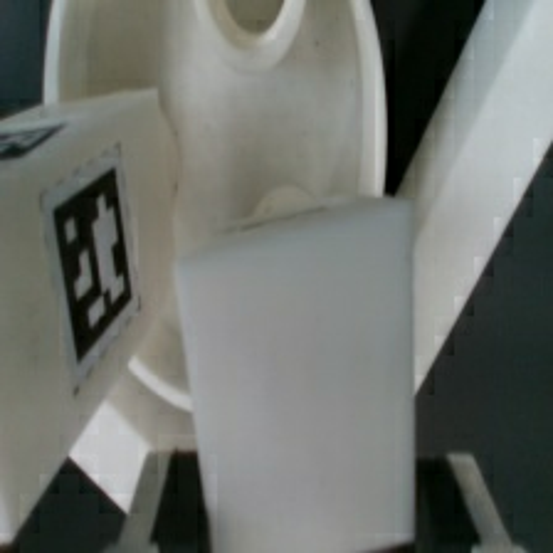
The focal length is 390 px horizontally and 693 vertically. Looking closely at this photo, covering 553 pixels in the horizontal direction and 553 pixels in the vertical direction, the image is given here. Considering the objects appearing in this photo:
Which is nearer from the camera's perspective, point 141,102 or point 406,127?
point 141,102

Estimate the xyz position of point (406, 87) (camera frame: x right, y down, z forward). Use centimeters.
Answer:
(4.4, -3.6, 13.7)

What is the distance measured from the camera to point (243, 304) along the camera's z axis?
0.067 meters

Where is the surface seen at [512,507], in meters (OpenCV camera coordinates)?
(0.101, 0.058, 0.171)

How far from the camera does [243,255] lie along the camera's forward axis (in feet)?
0.217

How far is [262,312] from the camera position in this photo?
0.067m

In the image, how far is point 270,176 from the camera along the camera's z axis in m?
0.140

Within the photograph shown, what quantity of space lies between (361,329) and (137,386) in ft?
0.335

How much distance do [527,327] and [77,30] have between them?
0.171 metres

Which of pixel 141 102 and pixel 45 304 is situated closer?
pixel 45 304

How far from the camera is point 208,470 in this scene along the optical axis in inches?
2.82

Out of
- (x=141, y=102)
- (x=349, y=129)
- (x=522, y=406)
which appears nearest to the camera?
(x=141, y=102)

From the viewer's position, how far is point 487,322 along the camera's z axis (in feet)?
0.505

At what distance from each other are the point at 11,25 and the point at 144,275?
83 millimetres

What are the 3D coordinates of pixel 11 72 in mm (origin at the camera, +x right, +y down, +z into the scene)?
(-99, -41, 143)

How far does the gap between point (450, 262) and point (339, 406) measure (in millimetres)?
64

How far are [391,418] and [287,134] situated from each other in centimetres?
8.0

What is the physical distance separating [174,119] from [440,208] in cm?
9.0

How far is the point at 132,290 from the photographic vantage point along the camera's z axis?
0.104m

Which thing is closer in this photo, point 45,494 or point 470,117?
point 470,117

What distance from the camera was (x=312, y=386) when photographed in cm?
7.0

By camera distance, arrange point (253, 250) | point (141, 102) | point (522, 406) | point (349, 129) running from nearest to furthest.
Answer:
point (253, 250) → point (141, 102) → point (349, 129) → point (522, 406)

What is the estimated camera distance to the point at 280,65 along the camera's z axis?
133 millimetres
